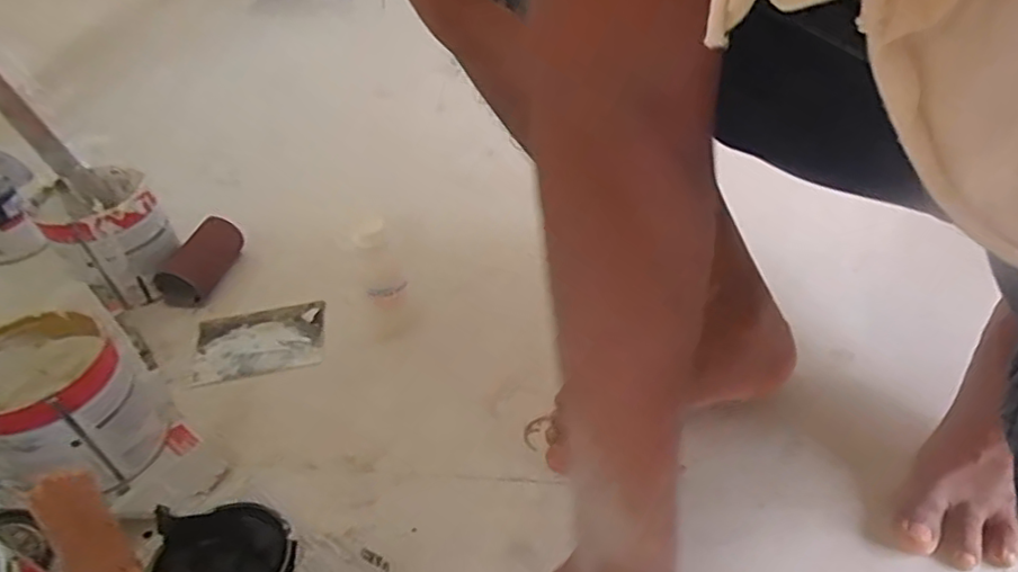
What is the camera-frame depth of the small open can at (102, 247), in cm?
68.6
